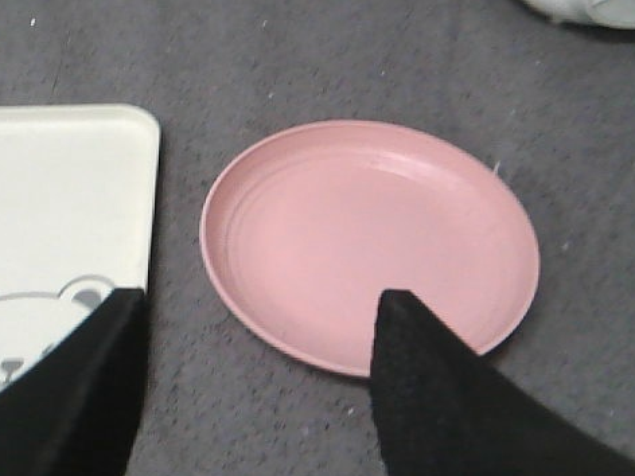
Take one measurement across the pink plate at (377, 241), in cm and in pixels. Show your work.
Physical size ≈ 19.5 cm
Edges: (209, 275), (525, 213)
Apparent size = √((525 - 209)² + (275 - 213)²) = 322 px
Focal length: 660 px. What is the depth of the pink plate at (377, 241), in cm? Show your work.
Depth = focal length × physical size / apparent size = 660 × 19.5 / 322 = 40.0 cm
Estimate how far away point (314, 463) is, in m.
0.328
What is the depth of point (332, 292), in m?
0.391
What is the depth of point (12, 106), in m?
0.526
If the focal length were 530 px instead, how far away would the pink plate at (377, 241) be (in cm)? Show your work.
Depth = focal length × physical size / apparent size = 530 × 19.5 / 322 = 32.1 cm
